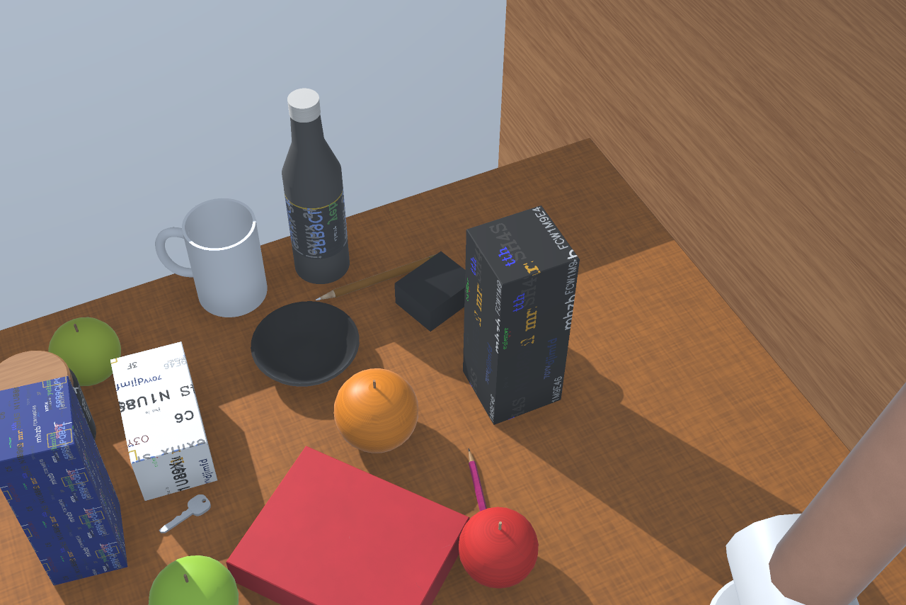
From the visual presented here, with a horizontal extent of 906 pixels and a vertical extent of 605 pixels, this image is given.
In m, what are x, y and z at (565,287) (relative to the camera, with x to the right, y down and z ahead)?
(0.099, -0.013, 1.016)

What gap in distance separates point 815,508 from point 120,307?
746mm

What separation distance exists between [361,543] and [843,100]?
2.230m

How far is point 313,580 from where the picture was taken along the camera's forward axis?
3.229 feet

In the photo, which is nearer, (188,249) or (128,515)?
(128,515)

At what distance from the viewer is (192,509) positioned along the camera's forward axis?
1.064 m

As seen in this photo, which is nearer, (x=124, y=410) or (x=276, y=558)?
(x=276, y=558)

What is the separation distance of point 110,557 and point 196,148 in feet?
2.040

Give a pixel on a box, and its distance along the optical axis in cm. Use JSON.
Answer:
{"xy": [517, 312], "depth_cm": 101.3}

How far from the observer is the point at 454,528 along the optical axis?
1.017 m

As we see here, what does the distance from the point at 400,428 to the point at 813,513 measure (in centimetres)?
39.3

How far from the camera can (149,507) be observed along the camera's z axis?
1069 mm

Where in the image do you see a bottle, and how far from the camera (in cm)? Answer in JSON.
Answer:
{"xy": [314, 195], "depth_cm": 114.9}

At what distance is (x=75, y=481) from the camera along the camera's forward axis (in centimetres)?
91.5

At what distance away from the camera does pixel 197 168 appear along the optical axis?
1494 mm

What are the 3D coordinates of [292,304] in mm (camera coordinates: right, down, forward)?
(-166, 3, 1198)

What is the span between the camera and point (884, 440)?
0.739 meters

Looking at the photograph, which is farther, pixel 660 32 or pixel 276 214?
pixel 660 32

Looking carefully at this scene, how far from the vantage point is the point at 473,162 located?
1.719 meters
